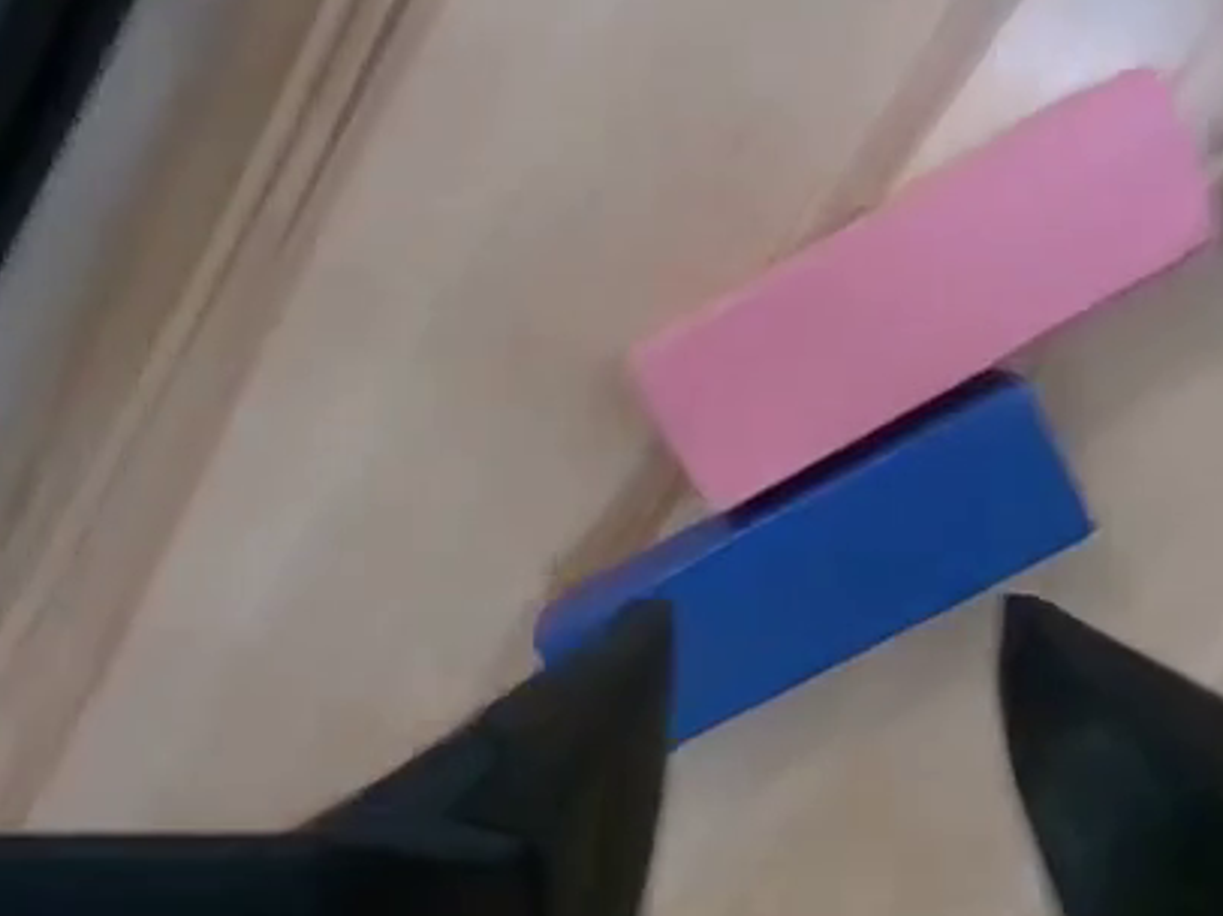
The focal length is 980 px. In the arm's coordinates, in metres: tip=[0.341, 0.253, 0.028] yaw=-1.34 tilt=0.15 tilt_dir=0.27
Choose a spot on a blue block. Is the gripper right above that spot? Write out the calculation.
Blue block: at (823, 577)
Spot straight below the gripper: (834, 589)
Gap right in the image ≈ -0.001 m
Gap up in the image ≈ 0.002 m
Image right, in the arm's axes = (cos(yaw), sin(yaw)) = (cos(-1.34), sin(-1.34)) = (0.229, -0.973)
Image up, in the arm's axes = (-sin(yaw), cos(yaw)) = (0.973, 0.229)
Move = gap right × image right + gap up × image up = -0.001 × (0.229, -0.973) + 0.002 × (0.973, 0.229) = (0.002, 0.001) m
Target = tip + move = (0.341, 0.253) + (0.002, 0.001) = (0.343, 0.254) m
Distance to move = √(0.002² + 0.001²) = 0.002 m
Lined up (within 0.02 m)? 0.002 < 0.02, so yes
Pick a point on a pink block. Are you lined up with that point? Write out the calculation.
Pink block: at (932, 269)
Spot straight below the gripper: (834, 589)
Gap right in the image ≈ 0.012 m
Gap up in the image ≈ 0.041 m
Image right, in the arm's axes = (cos(yaw), sin(yaw)) = (cos(-1.34), sin(-1.34)) = (0.229, -0.973)
Image up, in the arm's axes = (-sin(yaw), cos(yaw)) = (0.973, 0.229)
Move = gap right × image right + gap up × image up = 0.012 × (0.229, -0.973) + 0.041 × (0.973, 0.229) = (0.043, -0.002) m
Target = tip + move = (0.341, 0.253) + (0.043, -0.002) = (0.384, 0.251) m
Distance to move = √(0.043² + (-0.002)²) = 0.043 m
Lined up (within 0.02 m)? 0.043 ≥ 0.02, so no
